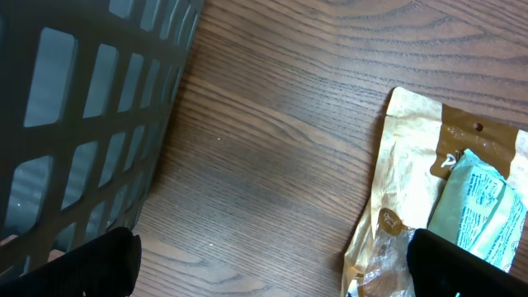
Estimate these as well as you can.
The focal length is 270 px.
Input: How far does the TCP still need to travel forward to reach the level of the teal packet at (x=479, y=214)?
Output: 8.2cm.
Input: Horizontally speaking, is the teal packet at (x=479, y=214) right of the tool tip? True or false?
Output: true
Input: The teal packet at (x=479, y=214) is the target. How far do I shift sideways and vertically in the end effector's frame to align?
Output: 15.7cm to the right; 5.6cm down.
